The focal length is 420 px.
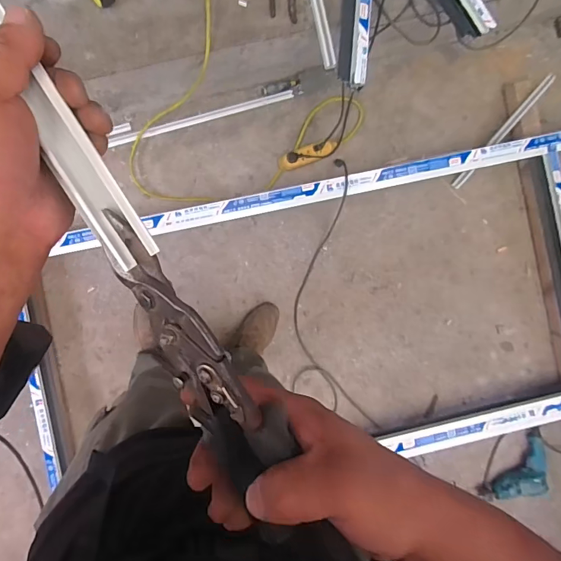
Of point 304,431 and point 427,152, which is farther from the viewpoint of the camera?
point 427,152

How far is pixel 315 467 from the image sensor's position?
0.23 meters

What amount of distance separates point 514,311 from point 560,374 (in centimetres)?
19.9

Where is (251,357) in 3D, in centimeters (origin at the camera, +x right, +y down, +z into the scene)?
(-8.6, 20.2, 114.9)

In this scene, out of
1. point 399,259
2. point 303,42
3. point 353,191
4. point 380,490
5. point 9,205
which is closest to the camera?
point 9,205

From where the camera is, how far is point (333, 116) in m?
1.20

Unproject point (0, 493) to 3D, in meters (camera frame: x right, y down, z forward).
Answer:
(-0.803, 0.608, 1.146)

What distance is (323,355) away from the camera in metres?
1.32

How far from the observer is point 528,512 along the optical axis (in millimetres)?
1288

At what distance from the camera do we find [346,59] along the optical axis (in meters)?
0.94

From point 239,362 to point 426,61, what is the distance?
3.273ft

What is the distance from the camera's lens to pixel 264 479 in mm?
234

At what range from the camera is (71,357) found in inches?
46.94

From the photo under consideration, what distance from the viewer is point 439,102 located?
1234 mm

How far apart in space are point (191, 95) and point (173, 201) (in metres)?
0.30

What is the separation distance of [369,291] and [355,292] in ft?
0.13

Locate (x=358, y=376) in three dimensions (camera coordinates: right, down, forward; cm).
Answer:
(22.2, 28.1, 133.3)

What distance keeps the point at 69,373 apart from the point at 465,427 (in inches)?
44.76

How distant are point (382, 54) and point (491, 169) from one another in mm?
450

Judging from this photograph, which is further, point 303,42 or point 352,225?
point 352,225

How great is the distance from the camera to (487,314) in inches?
51.83

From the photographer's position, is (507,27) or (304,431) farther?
(507,27)

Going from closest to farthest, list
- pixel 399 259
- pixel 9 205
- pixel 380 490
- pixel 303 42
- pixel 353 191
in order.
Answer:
pixel 9 205
pixel 380 490
pixel 303 42
pixel 353 191
pixel 399 259
